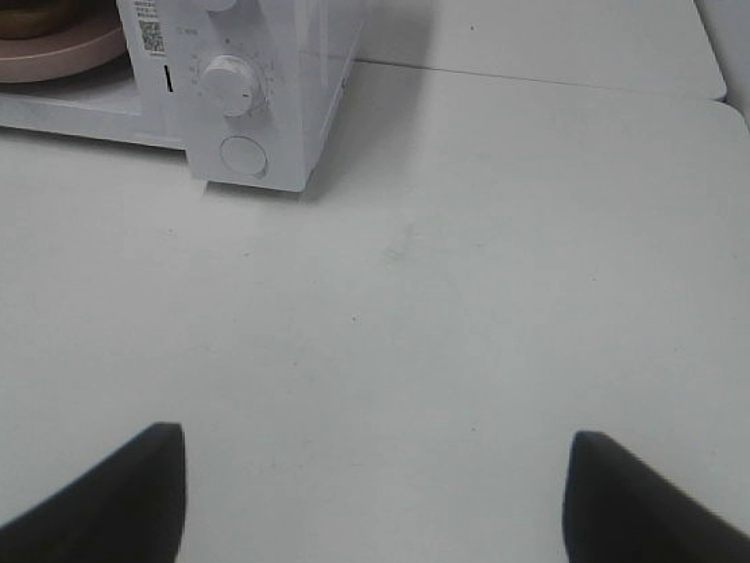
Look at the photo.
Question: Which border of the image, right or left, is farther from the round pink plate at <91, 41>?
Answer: Right.

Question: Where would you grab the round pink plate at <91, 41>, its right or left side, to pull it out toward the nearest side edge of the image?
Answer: Left.

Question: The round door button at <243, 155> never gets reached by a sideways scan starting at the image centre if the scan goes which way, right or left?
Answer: Right.

